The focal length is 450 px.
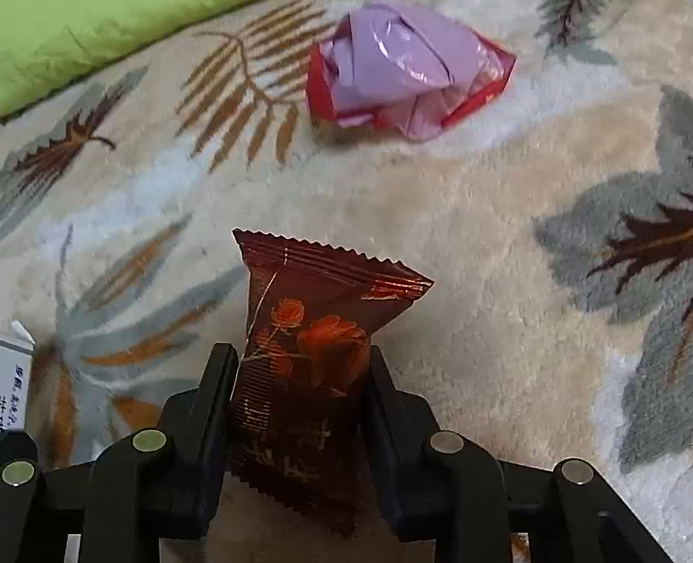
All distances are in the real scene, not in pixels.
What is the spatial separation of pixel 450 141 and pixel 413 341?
77mm

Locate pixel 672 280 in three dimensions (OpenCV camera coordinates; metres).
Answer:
(0.106, 0.002, 0.115)

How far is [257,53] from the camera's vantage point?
22.6 cm

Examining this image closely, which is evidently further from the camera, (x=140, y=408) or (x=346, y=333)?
(x=140, y=408)

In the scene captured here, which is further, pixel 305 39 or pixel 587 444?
pixel 305 39

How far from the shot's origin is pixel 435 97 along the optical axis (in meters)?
0.140

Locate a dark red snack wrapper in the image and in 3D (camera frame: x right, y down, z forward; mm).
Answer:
[312,357], at (-7, 16, 94)

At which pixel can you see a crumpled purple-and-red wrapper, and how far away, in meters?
[401, 76], 0.126 meters

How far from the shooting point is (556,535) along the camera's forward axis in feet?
0.207

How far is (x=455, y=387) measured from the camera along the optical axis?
122mm

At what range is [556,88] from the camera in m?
0.158

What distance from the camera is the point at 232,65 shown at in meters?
0.229

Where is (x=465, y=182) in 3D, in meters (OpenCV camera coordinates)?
(0.043, -0.034, 0.150)

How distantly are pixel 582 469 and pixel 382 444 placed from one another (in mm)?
42

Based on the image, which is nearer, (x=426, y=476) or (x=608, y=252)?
(x=426, y=476)

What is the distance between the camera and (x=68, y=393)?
0.152m

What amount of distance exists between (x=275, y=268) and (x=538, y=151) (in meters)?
0.107

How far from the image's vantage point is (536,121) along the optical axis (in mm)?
154

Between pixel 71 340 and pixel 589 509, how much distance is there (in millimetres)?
191
